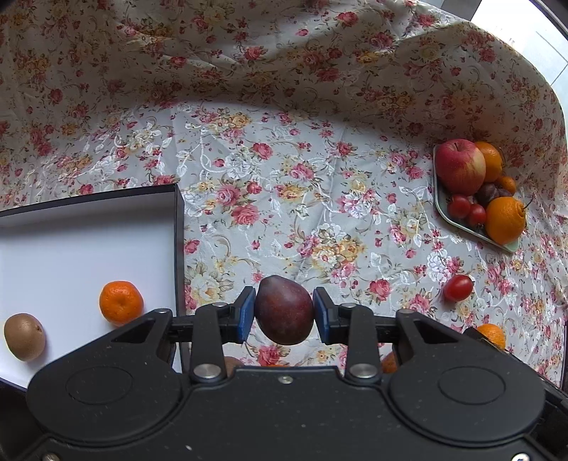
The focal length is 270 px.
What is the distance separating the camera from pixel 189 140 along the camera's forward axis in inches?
12.03

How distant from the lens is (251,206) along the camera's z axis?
0.915 feet

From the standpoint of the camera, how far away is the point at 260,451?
0.036 metres

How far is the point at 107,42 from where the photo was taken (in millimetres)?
242

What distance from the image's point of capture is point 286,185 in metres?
0.294

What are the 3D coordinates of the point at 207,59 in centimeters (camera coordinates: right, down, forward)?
(-10.7, -23.4, 29.3)

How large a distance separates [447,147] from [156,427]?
383mm

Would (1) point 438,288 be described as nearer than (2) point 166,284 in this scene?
No

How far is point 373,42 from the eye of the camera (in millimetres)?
260

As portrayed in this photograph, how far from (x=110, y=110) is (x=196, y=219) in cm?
25.2

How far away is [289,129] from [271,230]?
14.7 cm

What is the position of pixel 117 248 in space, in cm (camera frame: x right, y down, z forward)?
(-17.8, 1.8, 23.7)

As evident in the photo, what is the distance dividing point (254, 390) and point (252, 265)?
202mm

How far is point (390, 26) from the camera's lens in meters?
0.243

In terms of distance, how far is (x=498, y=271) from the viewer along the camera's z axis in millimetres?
287

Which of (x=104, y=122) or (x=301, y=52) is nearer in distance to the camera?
(x=301, y=52)

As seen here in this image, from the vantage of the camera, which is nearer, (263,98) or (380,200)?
(380,200)

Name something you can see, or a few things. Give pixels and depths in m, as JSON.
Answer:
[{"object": "cloth", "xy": [284, 177], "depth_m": 0.299}]
